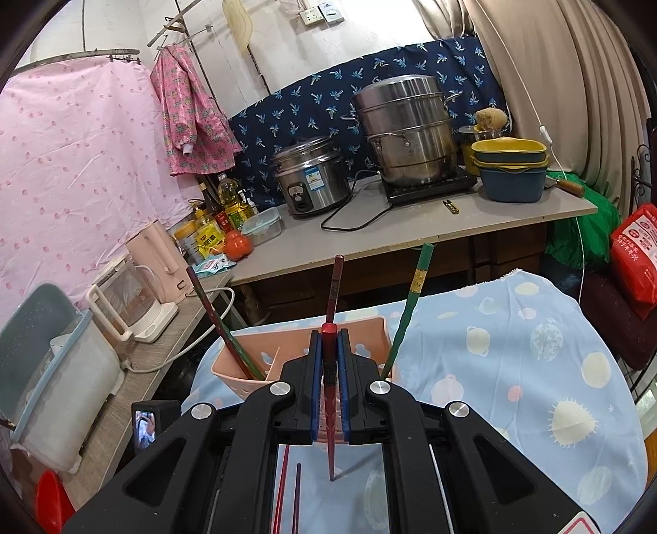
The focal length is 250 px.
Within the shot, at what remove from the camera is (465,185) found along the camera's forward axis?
2.084ft

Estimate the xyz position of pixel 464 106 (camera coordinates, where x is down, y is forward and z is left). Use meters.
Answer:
(-0.650, 0.713, -0.514)

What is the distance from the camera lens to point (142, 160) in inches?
30.74

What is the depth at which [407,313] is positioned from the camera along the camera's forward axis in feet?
0.653

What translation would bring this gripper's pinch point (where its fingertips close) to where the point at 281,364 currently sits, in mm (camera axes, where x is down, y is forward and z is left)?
(63, 141, 55)

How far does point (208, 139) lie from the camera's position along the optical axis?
0.921 meters

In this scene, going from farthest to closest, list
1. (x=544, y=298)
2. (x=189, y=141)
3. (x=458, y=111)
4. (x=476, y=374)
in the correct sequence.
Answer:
(x=189, y=141), (x=458, y=111), (x=544, y=298), (x=476, y=374)

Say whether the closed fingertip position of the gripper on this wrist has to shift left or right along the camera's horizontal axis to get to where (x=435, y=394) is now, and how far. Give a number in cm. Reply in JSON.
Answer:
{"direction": "right", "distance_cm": 12.9}

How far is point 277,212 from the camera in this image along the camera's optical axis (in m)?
0.874

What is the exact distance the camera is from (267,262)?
0.717 meters

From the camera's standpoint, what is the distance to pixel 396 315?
42.3cm

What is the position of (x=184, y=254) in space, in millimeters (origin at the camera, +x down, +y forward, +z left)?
(-85, 872, 563)

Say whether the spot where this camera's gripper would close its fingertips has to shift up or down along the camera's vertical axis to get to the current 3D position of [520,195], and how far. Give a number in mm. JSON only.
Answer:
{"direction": "up", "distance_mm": 241}

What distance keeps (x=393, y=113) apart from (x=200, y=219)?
75.7 centimetres

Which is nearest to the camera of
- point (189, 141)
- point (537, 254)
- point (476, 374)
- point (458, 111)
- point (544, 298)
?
point (476, 374)

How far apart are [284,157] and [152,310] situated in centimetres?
63.4

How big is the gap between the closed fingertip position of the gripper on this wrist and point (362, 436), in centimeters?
7.0

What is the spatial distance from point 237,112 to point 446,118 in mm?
980

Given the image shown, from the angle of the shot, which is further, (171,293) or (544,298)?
(171,293)

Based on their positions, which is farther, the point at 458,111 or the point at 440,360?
the point at 458,111

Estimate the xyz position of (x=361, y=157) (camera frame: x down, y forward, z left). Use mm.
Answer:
(-517, 1023, -138)

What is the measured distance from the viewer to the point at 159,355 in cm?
46.4

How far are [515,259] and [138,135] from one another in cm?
151.0

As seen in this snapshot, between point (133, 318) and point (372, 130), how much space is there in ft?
2.756

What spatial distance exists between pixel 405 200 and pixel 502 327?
0.509 metres

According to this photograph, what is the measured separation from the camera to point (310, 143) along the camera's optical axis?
0.772 metres
